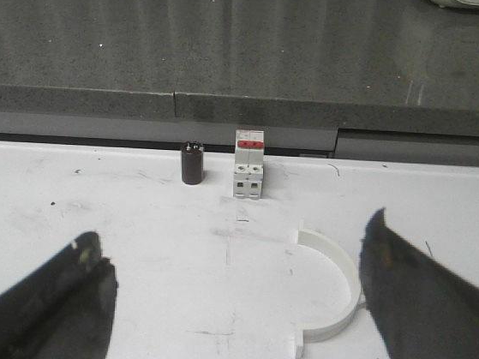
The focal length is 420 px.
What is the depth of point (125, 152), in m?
0.613
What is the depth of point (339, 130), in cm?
59.2
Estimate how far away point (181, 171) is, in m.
0.555
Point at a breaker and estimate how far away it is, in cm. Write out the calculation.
Location: (247, 181)
Endpoints: (247, 197), (250, 130)
Size in pixels = √((250 - 247)² + (197 - 130)²) = 67 px
Actual size ≈ 8.6 cm
Depth = focal length · actual size / size in pixels = 420 · 8.6 / 67 = 53.9 cm
